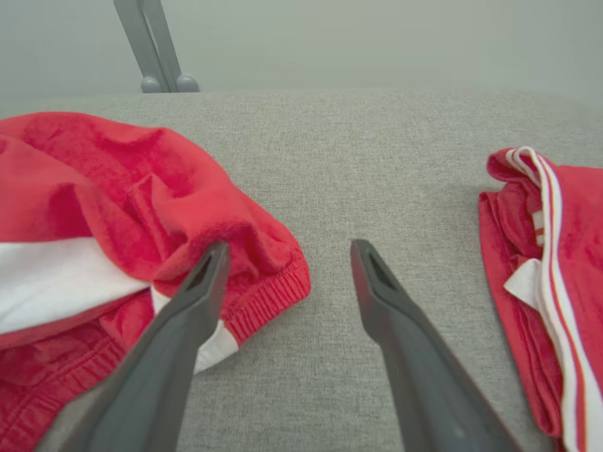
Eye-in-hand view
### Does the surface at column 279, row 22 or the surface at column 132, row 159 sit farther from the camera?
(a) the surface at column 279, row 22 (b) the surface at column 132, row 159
a

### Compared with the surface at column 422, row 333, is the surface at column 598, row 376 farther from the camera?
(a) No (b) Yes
b

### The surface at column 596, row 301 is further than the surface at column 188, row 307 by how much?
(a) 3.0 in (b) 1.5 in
a

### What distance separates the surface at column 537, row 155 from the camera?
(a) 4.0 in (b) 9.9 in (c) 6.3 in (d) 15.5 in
c

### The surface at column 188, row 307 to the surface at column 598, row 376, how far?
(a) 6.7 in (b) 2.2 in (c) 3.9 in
a

